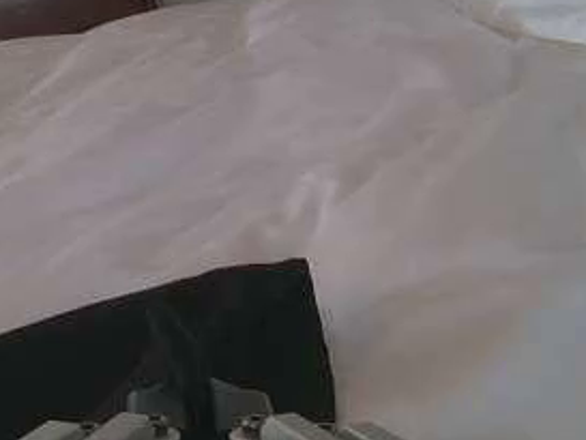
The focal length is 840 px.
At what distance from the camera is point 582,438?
274 millimetres

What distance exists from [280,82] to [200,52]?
10.55 inches

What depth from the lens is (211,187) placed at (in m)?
0.550

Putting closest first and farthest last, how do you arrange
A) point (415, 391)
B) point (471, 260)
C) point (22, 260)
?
1. point (415, 391)
2. point (471, 260)
3. point (22, 260)

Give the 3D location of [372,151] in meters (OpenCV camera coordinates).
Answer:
(0.046, -0.042, 0.525)

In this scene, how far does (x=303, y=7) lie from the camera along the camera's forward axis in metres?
1.019

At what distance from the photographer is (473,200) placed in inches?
16.45

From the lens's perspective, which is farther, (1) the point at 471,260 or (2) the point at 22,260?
(2) the point at 22,260

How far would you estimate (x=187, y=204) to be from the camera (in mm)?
528

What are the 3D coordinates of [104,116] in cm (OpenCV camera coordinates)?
(-17.1, -9.3, 74.5)

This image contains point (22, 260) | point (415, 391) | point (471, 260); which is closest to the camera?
point (415, 391)

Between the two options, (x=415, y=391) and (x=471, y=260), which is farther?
(x=471, y=260)

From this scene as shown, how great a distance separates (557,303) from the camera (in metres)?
0.336

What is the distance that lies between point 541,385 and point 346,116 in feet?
1.157

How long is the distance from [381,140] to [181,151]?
163 millimetres

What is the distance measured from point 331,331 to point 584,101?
25.2 cm

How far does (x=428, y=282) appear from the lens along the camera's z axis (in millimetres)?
365

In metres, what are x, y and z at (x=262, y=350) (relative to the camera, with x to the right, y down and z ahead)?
(-0.011, 0.046, 0.299)

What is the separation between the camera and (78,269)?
45.7cm

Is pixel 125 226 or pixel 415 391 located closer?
pixel 415 391

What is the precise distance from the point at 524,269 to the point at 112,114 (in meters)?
0.467

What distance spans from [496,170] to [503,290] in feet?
0.359

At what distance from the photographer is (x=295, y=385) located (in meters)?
0.293
